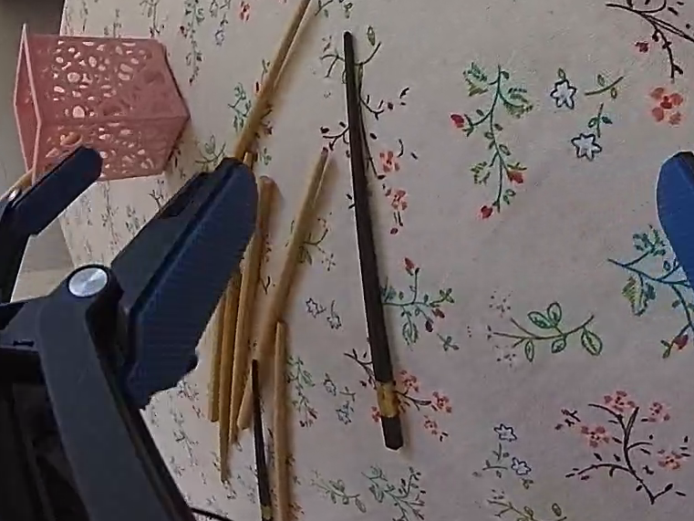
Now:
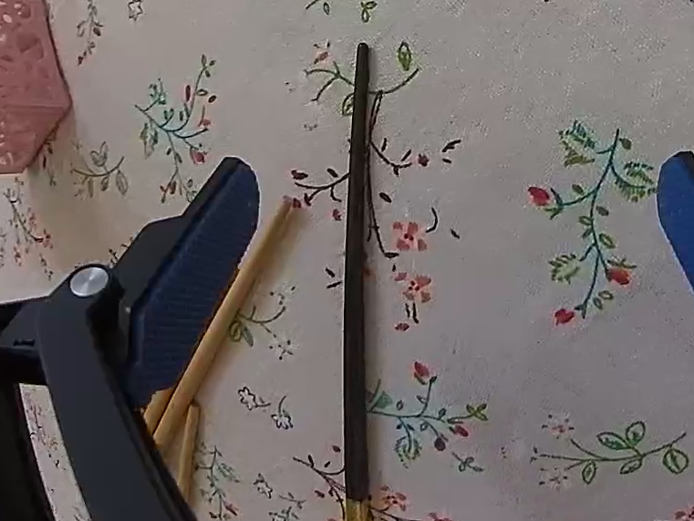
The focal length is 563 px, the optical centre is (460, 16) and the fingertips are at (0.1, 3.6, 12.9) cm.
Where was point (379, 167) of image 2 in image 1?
[366, 115]
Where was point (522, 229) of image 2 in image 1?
[451, 147]
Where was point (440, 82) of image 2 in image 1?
[392, 50]
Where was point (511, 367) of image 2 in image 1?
[461, 256]
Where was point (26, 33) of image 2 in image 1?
[150, 69]
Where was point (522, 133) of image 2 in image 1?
[442, 77]
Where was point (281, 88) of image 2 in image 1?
[308, 73]
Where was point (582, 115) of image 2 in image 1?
[475, 58]
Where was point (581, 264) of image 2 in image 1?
[490, 169]
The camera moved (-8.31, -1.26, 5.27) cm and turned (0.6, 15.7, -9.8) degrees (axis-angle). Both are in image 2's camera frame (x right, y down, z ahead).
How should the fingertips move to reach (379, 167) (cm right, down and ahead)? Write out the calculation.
Match in image 1: (366, 115)
Lens distortion: small
Without the rotation = (366, 115) rotated by (-0.6, -15.7, 9.8) degrees = (177, 98)
Shift in x = 177 - 379 = -202 px
Pixels from centre = 177 - 460 = -283 px
Depth = (focal length * move right - pixels from centre * move ahead) / shift = (563 * (-8.31) - (-283) * 5.27) / (-202) = (-4678.53 - (-1491.41)) / (-202) = -3187.12 / (-202) = 15.8 cm
Right of the camera ≈ -2.4 cm
Down from the camera ≈ 4.4 cm
From the fingertips = (right, down, depth) - fingertips = (-2.4, 4.4, 15.8) - (0.1, 3.6, 12.9) = (-2.5, 0.8, 2.9) cm
Would closing now pinch that exact spot? no
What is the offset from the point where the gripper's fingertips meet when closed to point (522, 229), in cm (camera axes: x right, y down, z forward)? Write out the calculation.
Match in image 1: (451, 147)
Lens distortion: small
Without the rotation = (451, 147) rotated by (-0.6, -15.7, 9.8) degrees = (268, 143)
Shift in x = 268 - 522 = -254 px
Pixels from centre = 268 - 460 = -192 px
Depth = (focal length * move right - pixels from centre * move ahead) / shift = (563 * (-8.31) - (-192) * 5.27) / (-254) = (-4678.53 - (-1011.84)) / (-254) = -3666.69 / (-254) = 14.4 cm
Right of the camera ≈ 1.7 cm
Down from the camera ≈ 5.8 cm
From the fingertips = (right, down, depth) - fingertips = (1.7, 5.8, 14.4) - (0.1, 3.6, 12.9) = (1.6, 2.2, 1.5) cm
Would closing now pinch that exact spot? no
